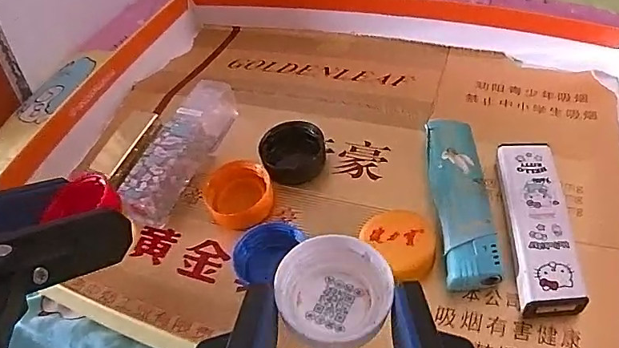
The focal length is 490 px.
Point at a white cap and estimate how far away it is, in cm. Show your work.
Location: (335, 287)
Edge pixels: (280, 262), (384, 320)
Span in the image = sqrt((384 - 280)^2 + (320 - 262)^2) = 119 px
Physical span: about 3.1 cm
Depth = focal length * physical span / span in the image = 490 * 3.1 / 119 = 12.8 cm
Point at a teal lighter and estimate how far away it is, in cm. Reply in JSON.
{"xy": [472, 258], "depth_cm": 17.4}
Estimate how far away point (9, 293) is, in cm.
9.9
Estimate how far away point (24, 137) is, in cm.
27.9
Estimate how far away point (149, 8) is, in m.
0.392
